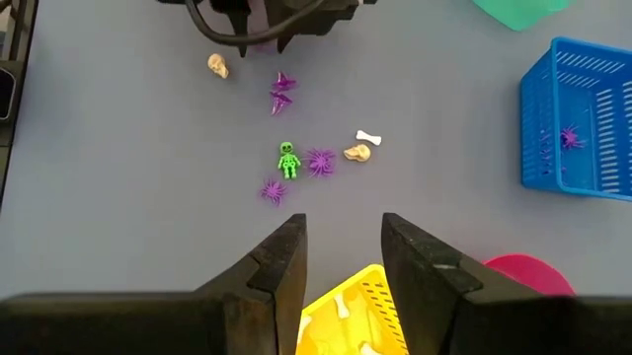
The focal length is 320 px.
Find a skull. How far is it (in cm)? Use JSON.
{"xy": [215, 59], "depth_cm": 30.5}
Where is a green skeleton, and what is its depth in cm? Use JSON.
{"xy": [288, 162], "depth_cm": 29.7}
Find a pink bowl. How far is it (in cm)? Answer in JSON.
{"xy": [523, 267], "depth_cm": 29.2}
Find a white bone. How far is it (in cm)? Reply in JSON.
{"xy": [362, 136], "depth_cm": 31.9}
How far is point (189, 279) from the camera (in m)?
0.278
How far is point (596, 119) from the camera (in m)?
0.358
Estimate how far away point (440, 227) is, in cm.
31.6
